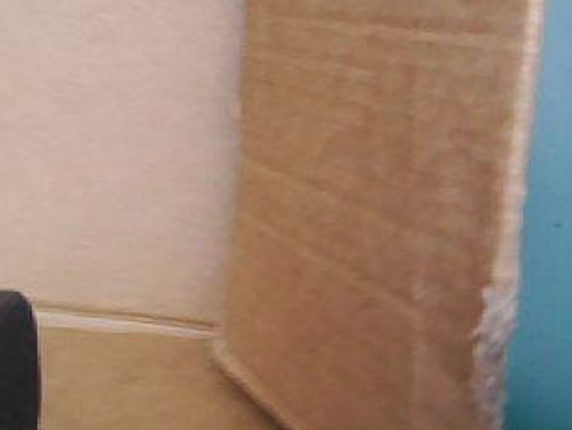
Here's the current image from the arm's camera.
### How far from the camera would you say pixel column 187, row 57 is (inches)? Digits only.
9.6

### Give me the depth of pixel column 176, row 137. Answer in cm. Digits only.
24.8

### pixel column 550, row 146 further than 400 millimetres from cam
no

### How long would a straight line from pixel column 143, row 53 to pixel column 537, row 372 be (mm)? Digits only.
136

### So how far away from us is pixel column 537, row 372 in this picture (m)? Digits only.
0.251

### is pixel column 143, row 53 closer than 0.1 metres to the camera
no

